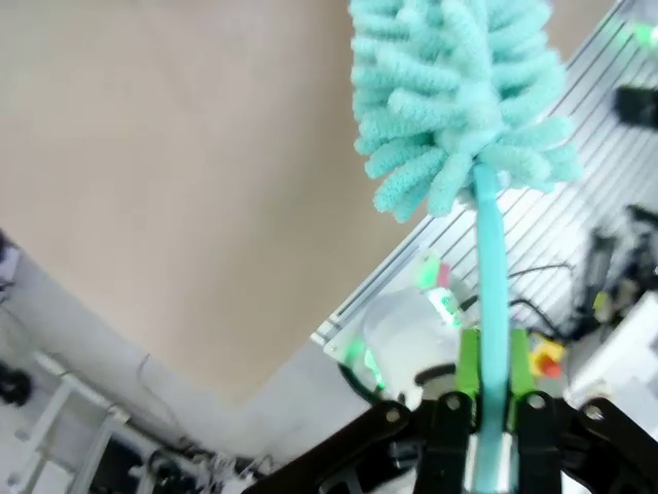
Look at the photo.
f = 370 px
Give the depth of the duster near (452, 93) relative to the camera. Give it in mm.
117 millimeters.
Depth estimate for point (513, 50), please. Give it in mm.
119 millimeters.
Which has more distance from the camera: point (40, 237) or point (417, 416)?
Point (40, 237).
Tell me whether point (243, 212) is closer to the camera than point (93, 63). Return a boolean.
False
